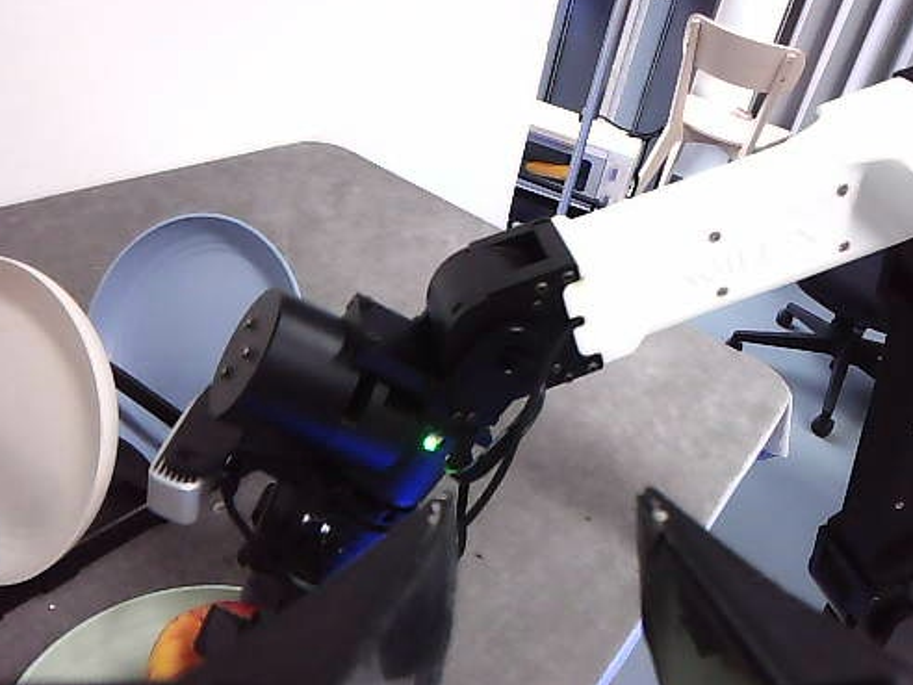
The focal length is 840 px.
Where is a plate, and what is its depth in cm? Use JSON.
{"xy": [28, 444], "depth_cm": 52.8}
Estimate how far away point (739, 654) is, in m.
0.085
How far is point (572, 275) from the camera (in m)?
0.350
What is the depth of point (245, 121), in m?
1.086
